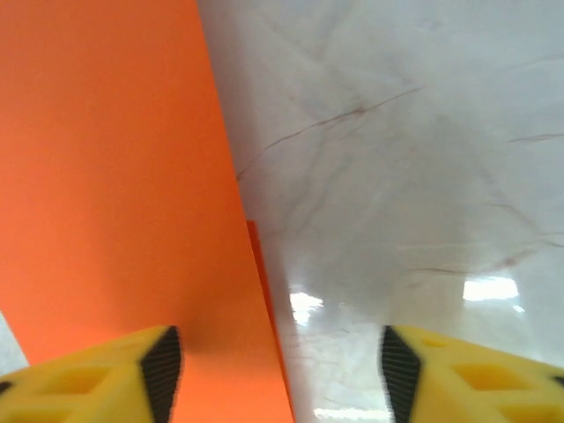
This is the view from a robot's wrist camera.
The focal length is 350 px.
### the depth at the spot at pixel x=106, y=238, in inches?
The depth is 3.9 in.

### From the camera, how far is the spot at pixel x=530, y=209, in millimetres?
83 mm or so.

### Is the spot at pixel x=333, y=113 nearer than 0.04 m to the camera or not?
No

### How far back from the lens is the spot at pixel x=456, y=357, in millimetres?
70 mm, roughly.

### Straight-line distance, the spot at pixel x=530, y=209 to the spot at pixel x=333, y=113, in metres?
The distance is about 0.053 m.

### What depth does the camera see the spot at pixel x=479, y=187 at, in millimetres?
Depth: 84 mm.

